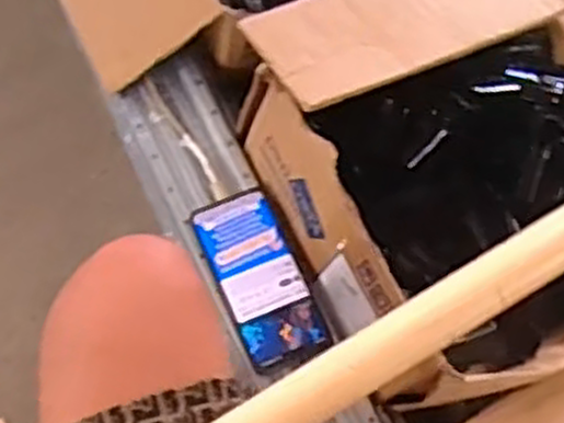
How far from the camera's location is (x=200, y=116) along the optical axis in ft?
2.77

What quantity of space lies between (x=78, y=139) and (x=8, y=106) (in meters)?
0.10

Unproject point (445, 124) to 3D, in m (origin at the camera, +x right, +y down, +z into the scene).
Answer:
(0.150, -0.080, 0.817)

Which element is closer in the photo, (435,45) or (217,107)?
(435,45)

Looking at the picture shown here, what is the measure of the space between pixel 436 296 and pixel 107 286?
0.17 metres

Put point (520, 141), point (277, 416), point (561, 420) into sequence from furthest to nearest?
1. point (520, 141)
2. point (561, 420)
3. point (277, 416)

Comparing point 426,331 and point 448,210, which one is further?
point 448,210

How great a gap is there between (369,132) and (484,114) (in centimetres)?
10.6

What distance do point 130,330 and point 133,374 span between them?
0.02 meters

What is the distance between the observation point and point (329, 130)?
2.644 feet

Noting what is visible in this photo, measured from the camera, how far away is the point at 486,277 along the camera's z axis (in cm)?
43.9

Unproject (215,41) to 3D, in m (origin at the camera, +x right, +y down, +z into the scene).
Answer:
(-0.065, -0.166, 0.853)

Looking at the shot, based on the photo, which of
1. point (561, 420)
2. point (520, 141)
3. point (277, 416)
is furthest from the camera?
point (520, 141)

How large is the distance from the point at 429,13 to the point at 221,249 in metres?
0.28

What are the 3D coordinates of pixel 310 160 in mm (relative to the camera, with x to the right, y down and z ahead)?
(24, -43, 744)

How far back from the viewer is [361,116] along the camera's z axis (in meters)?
0.81

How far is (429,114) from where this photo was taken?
2.676 ft

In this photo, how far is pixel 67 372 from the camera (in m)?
0.44

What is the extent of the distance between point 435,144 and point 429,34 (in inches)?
3.99

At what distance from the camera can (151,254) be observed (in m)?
0.46

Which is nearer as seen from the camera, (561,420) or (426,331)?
(426,331)

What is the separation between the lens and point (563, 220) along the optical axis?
452mm

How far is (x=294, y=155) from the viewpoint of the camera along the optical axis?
767 millimetres
